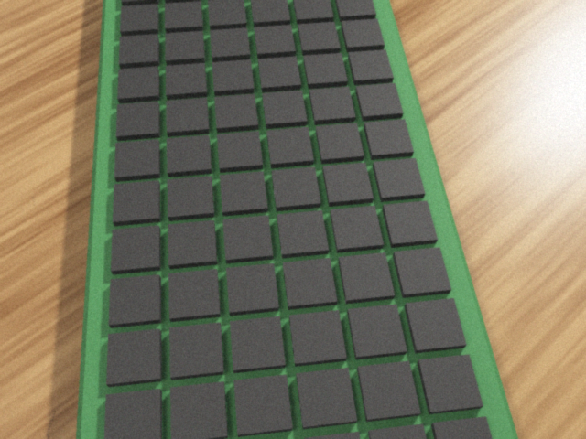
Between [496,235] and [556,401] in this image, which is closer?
[556,401]

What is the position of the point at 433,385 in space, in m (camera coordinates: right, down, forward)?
(0.042, 0.050, 0.185)

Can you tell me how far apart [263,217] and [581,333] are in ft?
0.385

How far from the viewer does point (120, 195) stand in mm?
219

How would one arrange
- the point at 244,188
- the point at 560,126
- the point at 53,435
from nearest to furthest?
the point at 53,435
the point at 244,188
the point at 560,126

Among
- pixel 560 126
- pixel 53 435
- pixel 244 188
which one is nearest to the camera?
pixel 53 435

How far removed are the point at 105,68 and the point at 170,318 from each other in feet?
0.387

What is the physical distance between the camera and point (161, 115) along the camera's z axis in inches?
9.53

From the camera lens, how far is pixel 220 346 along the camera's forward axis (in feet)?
0.626

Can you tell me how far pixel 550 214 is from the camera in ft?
0.780

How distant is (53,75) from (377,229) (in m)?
0.161

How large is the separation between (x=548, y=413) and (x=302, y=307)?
0.086 m

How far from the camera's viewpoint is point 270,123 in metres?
0.237

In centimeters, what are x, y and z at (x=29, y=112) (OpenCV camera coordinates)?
(-11.1, -4.5, 26.0)

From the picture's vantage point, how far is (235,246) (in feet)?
0.686

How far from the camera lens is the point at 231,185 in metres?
0.222

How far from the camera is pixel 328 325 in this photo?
19.5 centimetres

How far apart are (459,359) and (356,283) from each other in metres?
0.040

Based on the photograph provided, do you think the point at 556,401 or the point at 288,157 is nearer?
the point at 556,401

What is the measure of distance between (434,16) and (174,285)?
0.608ft

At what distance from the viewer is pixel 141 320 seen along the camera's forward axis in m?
0.195

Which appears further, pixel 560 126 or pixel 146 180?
pixel 560 126

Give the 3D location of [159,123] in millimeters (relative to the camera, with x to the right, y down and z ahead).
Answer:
(-52, -38, 240)
